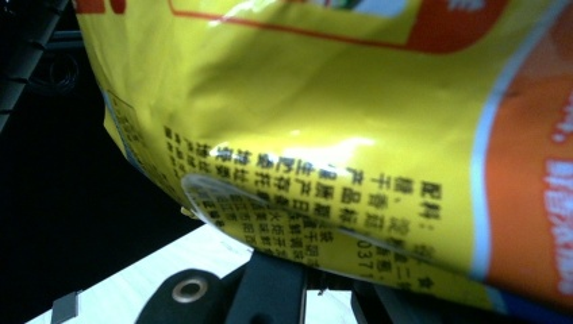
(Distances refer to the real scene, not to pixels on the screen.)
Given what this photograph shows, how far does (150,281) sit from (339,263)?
1.111 ft

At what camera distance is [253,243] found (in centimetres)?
6.9

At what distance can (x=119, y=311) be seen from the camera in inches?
11.65

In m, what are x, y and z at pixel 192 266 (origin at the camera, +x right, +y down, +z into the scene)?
(-0.111, 0.125, 0.348)

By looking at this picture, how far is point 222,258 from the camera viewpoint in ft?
1.16

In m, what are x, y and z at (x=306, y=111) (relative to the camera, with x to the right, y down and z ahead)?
(0.004, -0.009, 0.054)

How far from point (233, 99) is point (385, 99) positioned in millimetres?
28

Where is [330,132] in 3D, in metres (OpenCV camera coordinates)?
(0.008, -0.005, 0.053)

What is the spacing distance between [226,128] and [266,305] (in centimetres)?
3.5

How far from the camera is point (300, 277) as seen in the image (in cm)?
6.4

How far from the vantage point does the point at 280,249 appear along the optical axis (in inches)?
2.61

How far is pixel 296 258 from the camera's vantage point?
0.07m

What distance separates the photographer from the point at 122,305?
30.2cm

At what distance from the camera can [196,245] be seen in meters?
0.39

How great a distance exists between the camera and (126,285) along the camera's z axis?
0.33 m
